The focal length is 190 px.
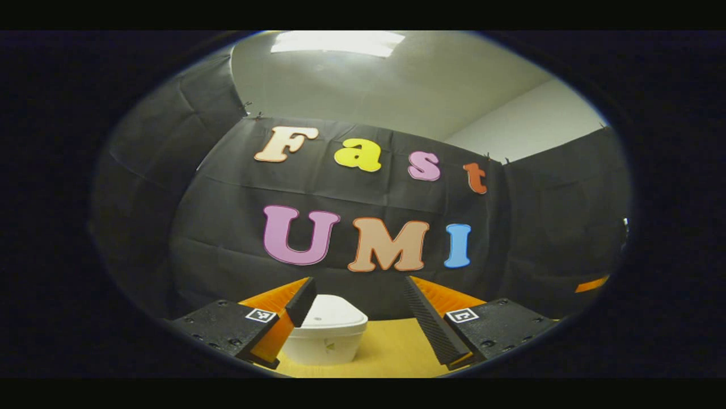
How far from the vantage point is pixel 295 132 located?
0.765m

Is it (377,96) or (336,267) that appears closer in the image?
(336,267)

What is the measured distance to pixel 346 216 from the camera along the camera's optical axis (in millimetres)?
707

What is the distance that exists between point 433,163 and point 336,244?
64.7 cm

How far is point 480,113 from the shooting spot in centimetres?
158.8

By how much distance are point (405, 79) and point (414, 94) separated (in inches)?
9.09

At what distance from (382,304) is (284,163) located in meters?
0.817

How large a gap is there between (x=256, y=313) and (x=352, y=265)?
63.7cm

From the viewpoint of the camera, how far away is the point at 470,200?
80.5cm

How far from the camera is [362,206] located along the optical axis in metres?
0.730

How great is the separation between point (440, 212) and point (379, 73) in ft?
5.899

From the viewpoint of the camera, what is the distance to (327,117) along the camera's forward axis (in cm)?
201.4

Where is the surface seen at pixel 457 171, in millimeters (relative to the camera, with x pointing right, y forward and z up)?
(501, 840, 209)

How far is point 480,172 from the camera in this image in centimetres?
83.9

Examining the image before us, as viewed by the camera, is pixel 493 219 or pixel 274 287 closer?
pixel 274 287

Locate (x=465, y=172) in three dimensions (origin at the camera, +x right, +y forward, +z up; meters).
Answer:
(0.559, 0.847, 0.208)

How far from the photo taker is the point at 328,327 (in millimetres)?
263

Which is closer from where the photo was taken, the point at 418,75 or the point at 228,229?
the point at 228,229

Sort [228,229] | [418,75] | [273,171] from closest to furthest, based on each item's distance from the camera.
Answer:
1. [228,229]
2. [273,171]
3. [418,75]

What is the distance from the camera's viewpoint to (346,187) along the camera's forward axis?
74.2 cm

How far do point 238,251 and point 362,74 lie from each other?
2077mm

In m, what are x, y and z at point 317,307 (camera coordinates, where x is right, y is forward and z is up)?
(-0.112, 0.369, -0.283)

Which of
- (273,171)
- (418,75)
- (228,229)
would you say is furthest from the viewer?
(418,75)
